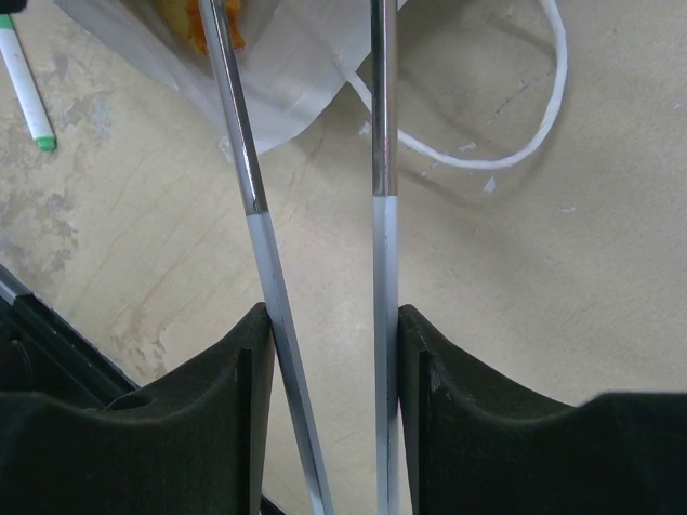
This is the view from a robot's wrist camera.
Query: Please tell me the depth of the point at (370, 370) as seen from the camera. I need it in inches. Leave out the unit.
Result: 10.1
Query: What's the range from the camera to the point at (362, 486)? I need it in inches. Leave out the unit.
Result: 10.4
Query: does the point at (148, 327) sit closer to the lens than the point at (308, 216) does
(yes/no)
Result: no
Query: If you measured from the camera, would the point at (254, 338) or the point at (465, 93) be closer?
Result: point at (254, 338)
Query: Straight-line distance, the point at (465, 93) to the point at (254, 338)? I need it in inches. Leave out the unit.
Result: 6.8
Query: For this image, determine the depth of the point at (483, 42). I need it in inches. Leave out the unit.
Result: 8.7
